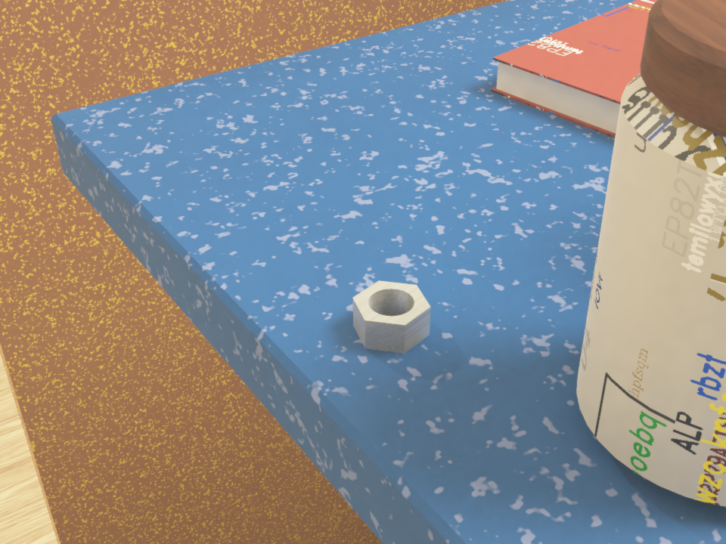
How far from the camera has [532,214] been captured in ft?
1.04

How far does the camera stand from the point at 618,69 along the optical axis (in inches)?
15.04

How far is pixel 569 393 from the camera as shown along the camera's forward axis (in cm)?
24.2

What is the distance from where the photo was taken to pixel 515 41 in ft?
1.48

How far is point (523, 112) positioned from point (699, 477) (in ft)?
0.71

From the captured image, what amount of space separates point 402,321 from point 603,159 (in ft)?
0.46

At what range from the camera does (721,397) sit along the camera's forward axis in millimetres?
187

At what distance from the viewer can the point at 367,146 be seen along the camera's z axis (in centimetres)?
36.1

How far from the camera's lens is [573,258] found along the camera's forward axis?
0.29 meters

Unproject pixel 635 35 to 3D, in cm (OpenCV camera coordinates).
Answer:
(12.2, -10.6, 41.4)

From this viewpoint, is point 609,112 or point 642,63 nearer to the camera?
point 642,63

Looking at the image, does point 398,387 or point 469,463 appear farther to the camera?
point 398,387

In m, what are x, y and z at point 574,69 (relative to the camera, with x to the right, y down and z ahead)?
(0.087, -0.084, 0.382)

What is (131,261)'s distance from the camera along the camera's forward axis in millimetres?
796

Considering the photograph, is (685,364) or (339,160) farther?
(339,160)

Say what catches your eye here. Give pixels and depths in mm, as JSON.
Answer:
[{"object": "nut", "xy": [391, 327], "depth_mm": 251}]

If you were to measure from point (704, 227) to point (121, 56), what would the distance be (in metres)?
0.61

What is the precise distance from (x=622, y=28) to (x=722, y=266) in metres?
0.28
